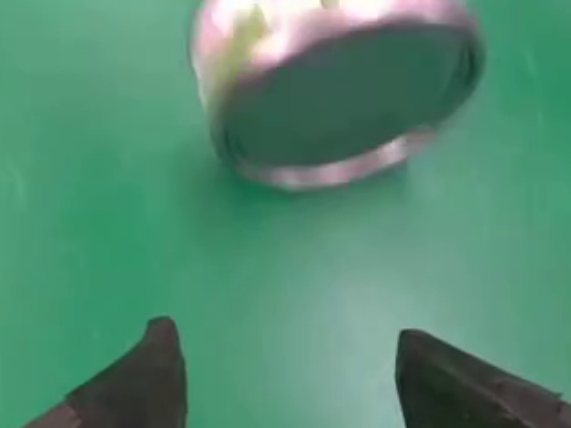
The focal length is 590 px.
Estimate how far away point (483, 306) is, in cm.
19.2
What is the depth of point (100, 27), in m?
0.247
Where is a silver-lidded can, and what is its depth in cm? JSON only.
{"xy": [335, 49], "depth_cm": 14.6}
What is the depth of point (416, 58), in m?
0.158
